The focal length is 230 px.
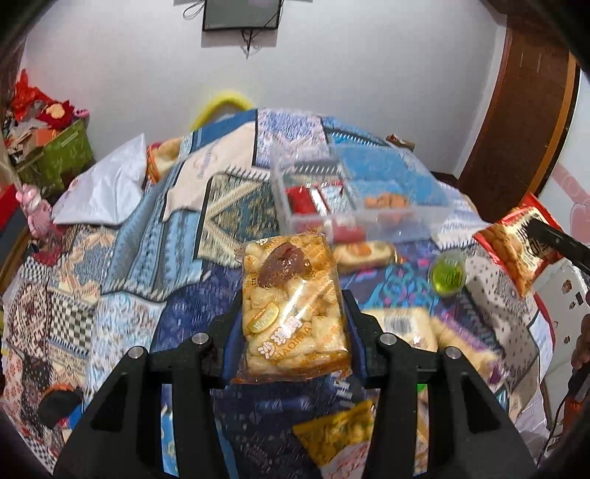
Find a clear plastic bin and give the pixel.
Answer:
(354,200)

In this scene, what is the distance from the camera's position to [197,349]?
0.068 metres

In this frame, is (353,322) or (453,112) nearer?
(353,322)

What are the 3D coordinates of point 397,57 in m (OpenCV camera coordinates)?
(0.659, -1.171, 1.007)

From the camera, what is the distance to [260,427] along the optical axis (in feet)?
0.445

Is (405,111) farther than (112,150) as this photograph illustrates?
Yes

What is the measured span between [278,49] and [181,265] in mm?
1266

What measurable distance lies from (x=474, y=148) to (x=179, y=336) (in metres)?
2.415

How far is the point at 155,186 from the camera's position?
408mm

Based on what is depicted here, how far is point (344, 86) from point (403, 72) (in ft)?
1.522

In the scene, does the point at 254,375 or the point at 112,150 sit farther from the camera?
the point at 112,150

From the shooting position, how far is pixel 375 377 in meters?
0.062

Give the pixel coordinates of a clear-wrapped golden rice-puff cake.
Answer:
(293,306)

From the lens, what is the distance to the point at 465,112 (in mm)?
1337

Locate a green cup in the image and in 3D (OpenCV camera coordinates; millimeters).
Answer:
(447, 275), at (194, 47, 239)

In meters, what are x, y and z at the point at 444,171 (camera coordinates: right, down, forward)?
(1.467, -0.662, 1.822)

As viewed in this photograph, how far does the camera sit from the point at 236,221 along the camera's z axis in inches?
13.10

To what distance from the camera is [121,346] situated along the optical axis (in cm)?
17.7

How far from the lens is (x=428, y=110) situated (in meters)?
1.321

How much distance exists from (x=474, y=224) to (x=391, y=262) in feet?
0.908

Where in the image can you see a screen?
(241, 15)
